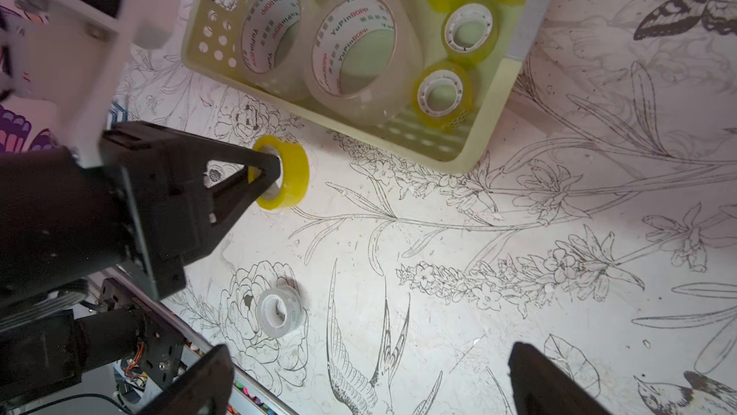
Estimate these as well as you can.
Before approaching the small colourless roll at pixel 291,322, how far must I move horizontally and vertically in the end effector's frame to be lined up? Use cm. Left 8.2 cm and down 14.3 cm
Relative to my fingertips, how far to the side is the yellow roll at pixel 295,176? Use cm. Left 5.6 cm
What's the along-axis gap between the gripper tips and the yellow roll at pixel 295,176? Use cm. Approximately 12.7 cm
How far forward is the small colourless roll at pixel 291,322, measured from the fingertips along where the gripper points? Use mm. Approximately 143 mm
